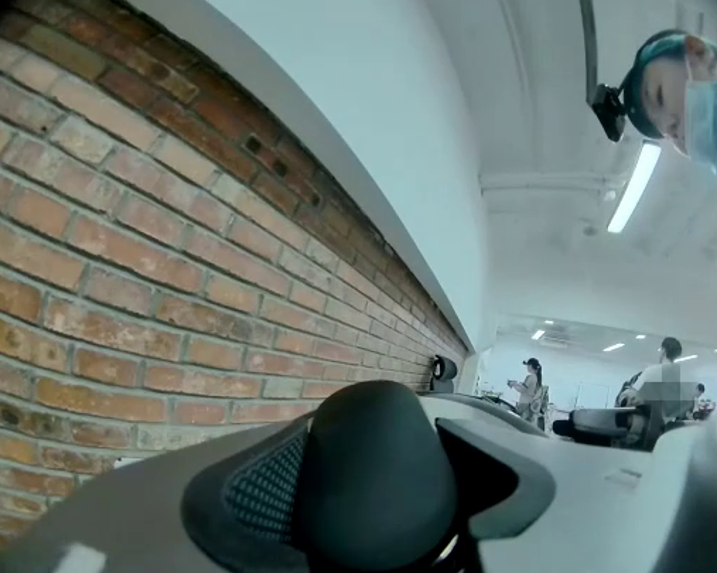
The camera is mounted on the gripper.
Who is nearer to the camera, the spot at pixel (304, 203) or the spot at pixel (417, 365)?
the spot at pixel (304, 203)
Who is nearer to the camera, the spot at pixel (415, 411) or the spot at pixel (490, 159)?
the spot at pixel (415, 411)
Who is nearer to the camera, the spot at pixel (473, 310) or the spot at pixel (485, 253)?
the spot at pixel (473, 310)
What's the depth of the spot at pixel (519, 248) in this frame? Give it in cm.
roughly 281 cm
